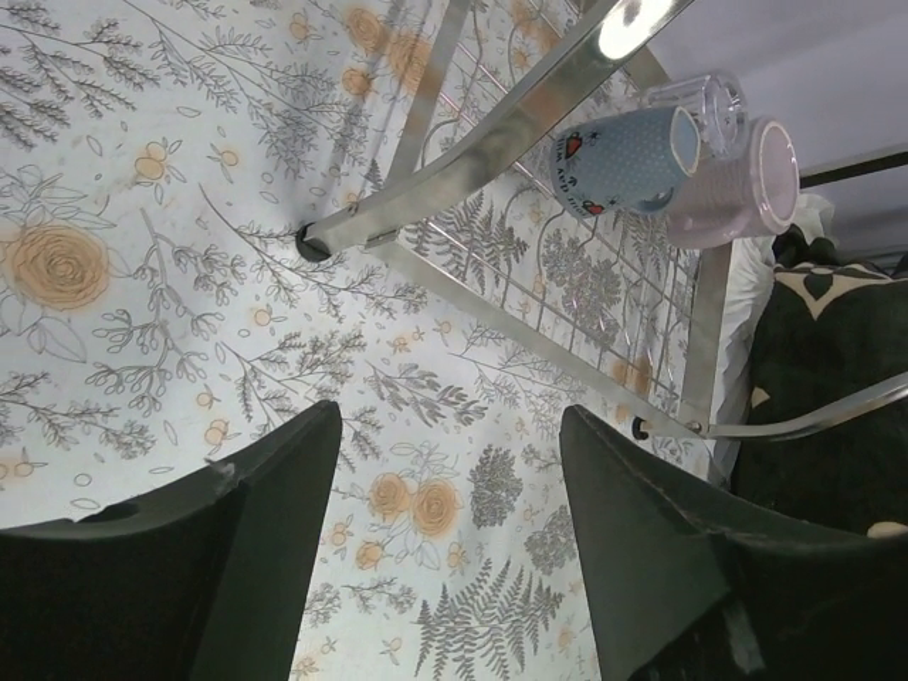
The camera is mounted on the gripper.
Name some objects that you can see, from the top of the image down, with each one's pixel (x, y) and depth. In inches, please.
- clear glass mug: [715, 101], 15.6 in
- blue patterned mug: [636, 161], 14.3 in
- pink mug: [755, 193], 17.6 in
- metal dish rack: [466, 207], 16.4 in
- black patterned cushion: [826, 334], 24.1 in

